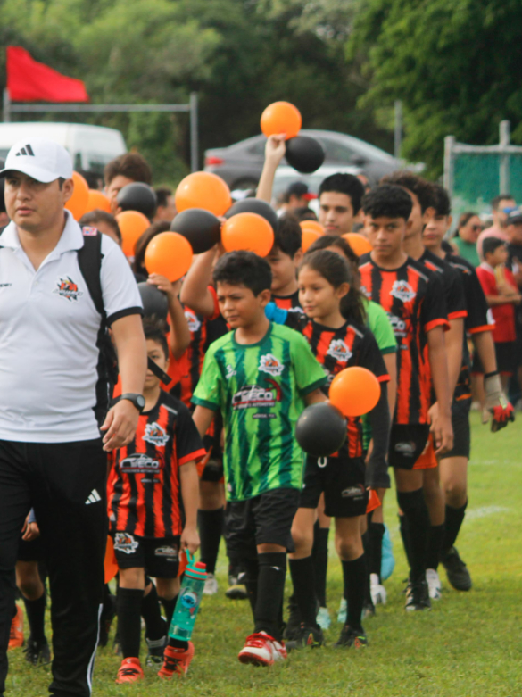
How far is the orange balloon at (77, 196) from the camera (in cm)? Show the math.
Endpoints: (83, 177), (74, 218)
Actual size ≈ 28.0 cm
Apparent size = √((83 − 74)² + (218 − 177)²) = 42 px
Focal length ≈ 2570 px
Distance from the camera = focal length × actual size ÷ apparent size = 2570 × 28.0 ÷ 42 = 1713.3 cm
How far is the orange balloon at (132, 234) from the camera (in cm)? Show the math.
Endpoints: (132, 210), (132, 256)
Actual size ≈ 30.7 cm
Apparent size = 256 − 210 = 46 px
Distance from the camera = focal length × actual size ÷ apparent size = 2570 × 30.7 ÷ 46 = 1715.2 cm
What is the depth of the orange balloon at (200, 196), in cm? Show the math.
Endpoints: (174, 199), (231, 199)
Actual size ≈ 37.2 cm
Apparent size = 231 − 174 = 57 px
Distance from the camera = focal length × actual size ÷ apparent size = 2570 × 37.2 ÷ 57 = 1677.3 cm
